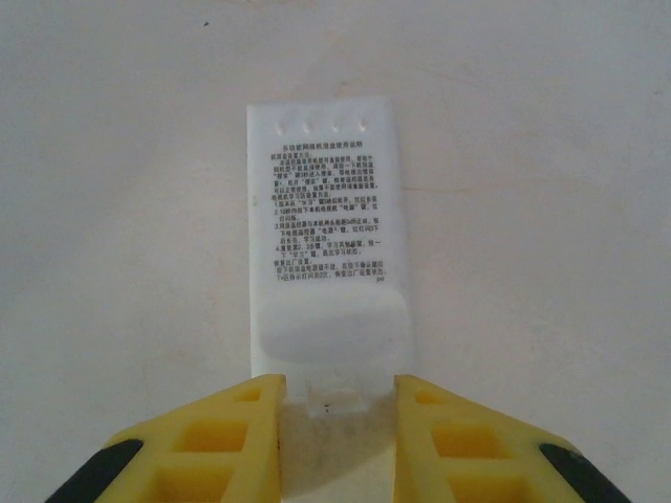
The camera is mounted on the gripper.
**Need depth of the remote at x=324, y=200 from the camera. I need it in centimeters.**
The camera is 12.4 cm from the remote at x=324, y=200.

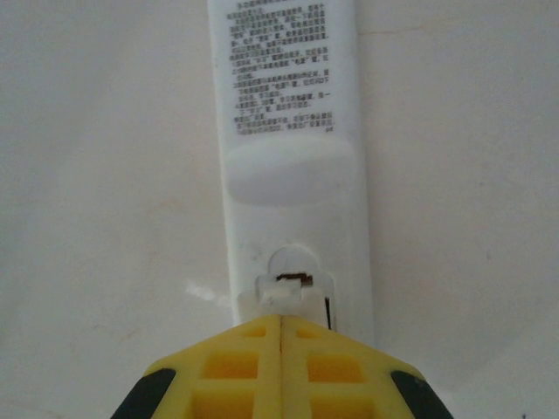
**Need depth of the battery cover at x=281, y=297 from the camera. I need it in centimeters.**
The camera is 9.9 cm from the battery cover at x=281, y=297.

